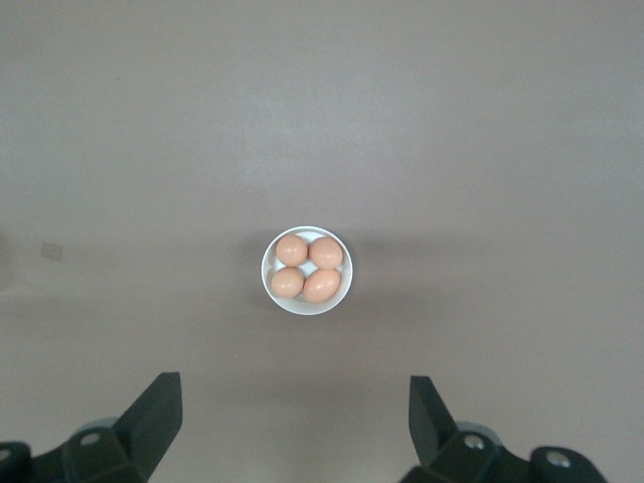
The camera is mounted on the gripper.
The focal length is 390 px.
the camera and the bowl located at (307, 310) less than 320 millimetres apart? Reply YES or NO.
NO
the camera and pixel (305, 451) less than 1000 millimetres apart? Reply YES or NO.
YES
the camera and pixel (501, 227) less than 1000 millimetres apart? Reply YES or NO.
YES
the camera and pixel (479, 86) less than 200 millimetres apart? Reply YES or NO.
NO
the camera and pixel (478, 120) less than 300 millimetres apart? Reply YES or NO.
NO
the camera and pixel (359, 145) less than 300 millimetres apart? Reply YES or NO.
NO
